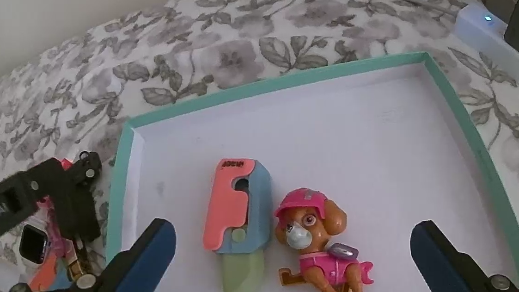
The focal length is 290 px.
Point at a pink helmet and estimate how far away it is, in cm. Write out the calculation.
Pixel: (307, 198)
Edges: (278, 206), (324, 202)
Span in pixels = sqrt((324 - 278)^2 + (206 - 202)^2) = 46 px
Real span: about 2.8 cm
Distance = focal length * real span / span in pixels = 290 * 2.8 / 46 = 17.7 cm
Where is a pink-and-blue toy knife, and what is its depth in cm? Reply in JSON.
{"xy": [237, 210], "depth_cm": 18.8}
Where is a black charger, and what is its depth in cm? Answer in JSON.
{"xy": [512, 34], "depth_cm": 21.4}
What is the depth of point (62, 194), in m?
0.201
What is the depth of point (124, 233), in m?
0.199
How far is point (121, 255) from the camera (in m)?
0.076
